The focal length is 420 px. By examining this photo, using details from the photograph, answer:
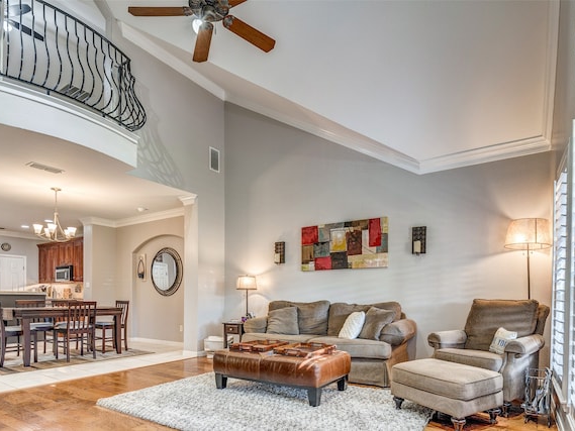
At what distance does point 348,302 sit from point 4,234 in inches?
354

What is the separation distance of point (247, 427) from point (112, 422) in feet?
3.87

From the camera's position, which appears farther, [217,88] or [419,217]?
[217,88]

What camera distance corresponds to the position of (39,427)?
11.3ft

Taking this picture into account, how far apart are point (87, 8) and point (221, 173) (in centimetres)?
322

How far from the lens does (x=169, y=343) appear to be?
325 inches

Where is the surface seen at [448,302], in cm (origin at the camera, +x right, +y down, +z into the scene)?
(196, 106, 513)

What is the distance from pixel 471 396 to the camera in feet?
10.4

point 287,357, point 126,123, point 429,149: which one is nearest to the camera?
point 287,357

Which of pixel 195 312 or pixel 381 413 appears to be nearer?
pixel 381 413

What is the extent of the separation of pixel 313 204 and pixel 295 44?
2885 millimetres

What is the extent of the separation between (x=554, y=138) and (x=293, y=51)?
2.63m

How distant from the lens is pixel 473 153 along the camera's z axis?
4.98 m

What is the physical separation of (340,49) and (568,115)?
1958 millimetres

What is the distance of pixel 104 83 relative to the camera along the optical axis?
561 centimetres

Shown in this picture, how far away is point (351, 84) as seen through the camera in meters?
4.11

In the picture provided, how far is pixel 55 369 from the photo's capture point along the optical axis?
18.6ft

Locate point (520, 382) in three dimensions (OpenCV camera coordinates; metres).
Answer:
(2.03, 1.45, 3.65)

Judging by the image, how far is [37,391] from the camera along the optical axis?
4.58 metres

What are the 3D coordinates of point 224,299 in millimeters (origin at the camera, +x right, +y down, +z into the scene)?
(-1104, 1480, 7486)

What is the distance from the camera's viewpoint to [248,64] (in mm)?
4618

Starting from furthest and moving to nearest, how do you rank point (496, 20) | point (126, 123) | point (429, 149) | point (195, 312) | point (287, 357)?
point (195, 312) → point (126, 123) → point (429, 149) → point (287, 357) → point (496, 20)
